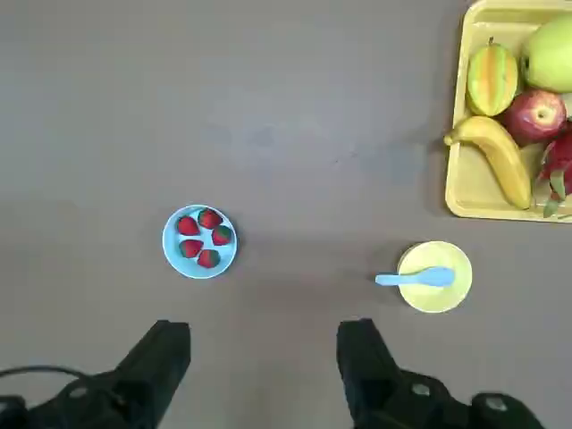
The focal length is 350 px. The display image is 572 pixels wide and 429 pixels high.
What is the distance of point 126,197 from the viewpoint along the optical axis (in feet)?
1.923

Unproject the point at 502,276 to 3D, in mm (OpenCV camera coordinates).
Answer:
(373, 102, 597)

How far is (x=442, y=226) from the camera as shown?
0.588 m

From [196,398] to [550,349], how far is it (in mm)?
647

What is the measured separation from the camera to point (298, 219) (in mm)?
588

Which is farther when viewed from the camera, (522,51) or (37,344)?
(37,344)

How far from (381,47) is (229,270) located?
446mm

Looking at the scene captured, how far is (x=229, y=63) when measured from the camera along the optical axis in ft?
1.830

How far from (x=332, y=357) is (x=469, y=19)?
1.956ft

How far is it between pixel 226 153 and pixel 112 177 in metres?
0.199

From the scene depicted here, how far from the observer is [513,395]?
624mm

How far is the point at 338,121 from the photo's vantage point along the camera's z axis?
22.35 inches

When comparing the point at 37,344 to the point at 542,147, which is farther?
the point at 37,344

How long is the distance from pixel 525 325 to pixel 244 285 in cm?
50.2

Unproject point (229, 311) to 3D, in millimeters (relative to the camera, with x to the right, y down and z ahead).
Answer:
(-105, 165, 610)

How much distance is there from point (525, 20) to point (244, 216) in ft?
1.756

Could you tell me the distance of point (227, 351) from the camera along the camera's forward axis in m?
0.620

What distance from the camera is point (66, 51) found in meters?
0.558

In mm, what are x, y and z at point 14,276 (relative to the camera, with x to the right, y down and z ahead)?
(-485, 104, 607)

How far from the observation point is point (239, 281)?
1.977 ft

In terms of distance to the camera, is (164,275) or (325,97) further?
(164,275)
